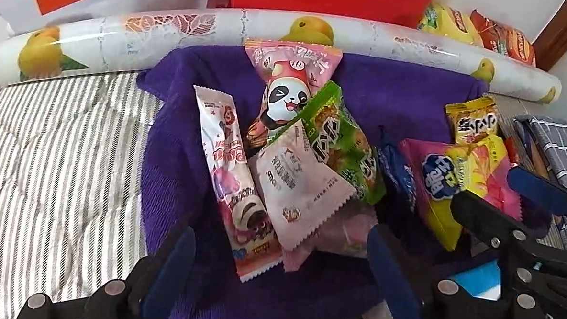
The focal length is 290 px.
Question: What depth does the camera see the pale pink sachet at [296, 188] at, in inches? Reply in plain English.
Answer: In camera coordinates, the pale pink sachet at [296, 188] has a depth of 6.7 inches.

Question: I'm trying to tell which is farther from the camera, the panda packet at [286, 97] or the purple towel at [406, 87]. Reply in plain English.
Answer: Given the panda packet at [286, 97] and the purple towel at [406, 87], the farther one from the lens is the purple towel.

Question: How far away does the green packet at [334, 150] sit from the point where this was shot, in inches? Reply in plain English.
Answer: Seen from the camera, the green packet at [334, 150] lies at a depth of 7.4 inches.

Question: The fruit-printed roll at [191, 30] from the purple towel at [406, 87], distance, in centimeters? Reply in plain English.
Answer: A straight line from the fruit-printed roll at [191, 30] to the purple towel at [406, 87] would be 22.0 centimeters long.

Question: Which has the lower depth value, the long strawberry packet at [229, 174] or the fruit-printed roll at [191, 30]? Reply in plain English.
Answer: The nearer to the camera, of the long strawberry packet at [229, 174] and the fruit-printed roll at [191, 30], is the long strawberry packet.

